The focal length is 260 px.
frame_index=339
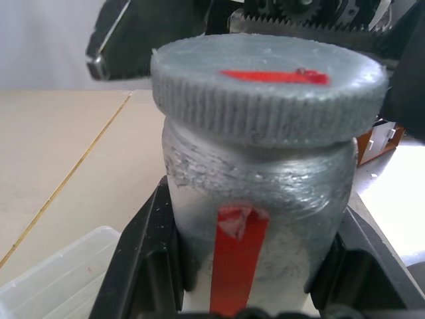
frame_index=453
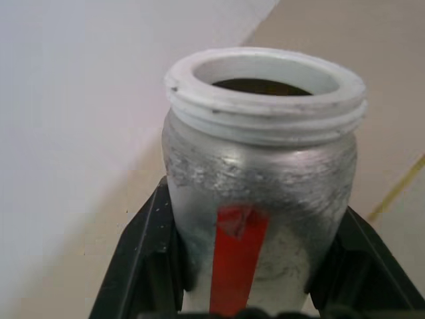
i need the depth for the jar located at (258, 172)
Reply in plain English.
Roughly 5.2 centimeters.
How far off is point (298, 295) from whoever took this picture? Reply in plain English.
Maybe 6.8 centimeters.
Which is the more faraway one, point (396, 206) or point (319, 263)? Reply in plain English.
My answer is point (396, 206).
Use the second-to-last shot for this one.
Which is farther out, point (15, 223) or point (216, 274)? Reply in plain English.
The farther one is point (15, 223).
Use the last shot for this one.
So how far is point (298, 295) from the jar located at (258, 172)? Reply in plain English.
3.9 centimeters or so.
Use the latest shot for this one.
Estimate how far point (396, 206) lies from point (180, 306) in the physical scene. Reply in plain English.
17.9 centimeters or so.
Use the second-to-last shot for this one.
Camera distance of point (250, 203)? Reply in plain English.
Point (250, 203) sits about 5.3 centimeters away.
